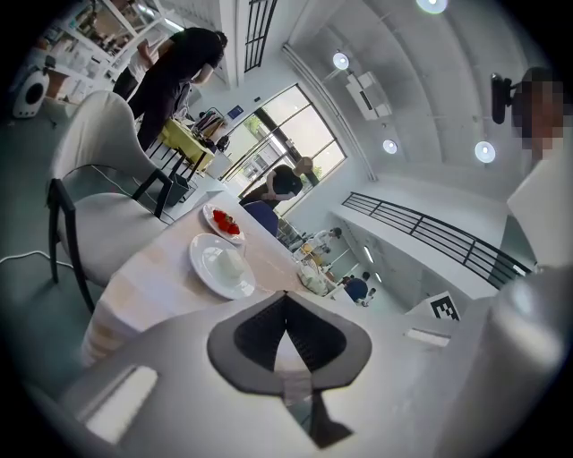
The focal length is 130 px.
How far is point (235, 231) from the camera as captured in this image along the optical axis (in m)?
0.36

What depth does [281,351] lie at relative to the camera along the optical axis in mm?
174

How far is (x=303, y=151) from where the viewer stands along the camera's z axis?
14.280 feet

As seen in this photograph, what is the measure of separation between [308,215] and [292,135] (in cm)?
288.5

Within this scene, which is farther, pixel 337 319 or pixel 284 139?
pixel 284 139

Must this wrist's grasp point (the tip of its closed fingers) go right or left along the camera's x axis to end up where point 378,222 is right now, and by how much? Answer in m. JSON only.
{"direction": "right", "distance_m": 2.765}

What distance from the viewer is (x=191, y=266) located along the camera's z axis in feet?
0.57

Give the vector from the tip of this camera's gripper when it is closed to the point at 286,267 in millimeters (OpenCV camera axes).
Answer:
(-14, 122, 453)

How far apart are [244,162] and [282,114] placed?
201.3cm

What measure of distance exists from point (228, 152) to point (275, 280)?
4494 millimetres

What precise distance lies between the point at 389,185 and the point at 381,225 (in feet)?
6.02

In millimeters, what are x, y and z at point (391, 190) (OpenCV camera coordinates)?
(3635, -1265, 3958)

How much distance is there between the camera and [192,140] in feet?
3.38

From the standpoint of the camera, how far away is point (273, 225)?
4.140 feet

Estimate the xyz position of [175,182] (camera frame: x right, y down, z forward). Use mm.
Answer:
(-1162, -448, 1125)

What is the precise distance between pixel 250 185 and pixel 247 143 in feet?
4.46

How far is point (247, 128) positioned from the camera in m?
3.56

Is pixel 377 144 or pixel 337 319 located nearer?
pixel 337 319

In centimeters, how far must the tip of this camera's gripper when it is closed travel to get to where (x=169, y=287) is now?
14.7

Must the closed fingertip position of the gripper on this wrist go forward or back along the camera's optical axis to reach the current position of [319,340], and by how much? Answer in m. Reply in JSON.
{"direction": "back", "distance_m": 0.041}

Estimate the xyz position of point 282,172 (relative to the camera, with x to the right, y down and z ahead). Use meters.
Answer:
(-0.054, -0.577, 1.380)

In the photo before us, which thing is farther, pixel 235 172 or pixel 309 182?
pixel 309 182

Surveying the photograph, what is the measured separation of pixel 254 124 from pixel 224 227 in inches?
182.22

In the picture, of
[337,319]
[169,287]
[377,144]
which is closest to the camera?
[337,319]

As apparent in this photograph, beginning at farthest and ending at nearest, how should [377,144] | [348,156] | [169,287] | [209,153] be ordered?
1. [348,156]
2. [377,144]
3. [209,153]
4. [169,287]

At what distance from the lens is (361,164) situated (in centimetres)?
477.3

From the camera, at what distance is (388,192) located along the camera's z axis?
4000mm
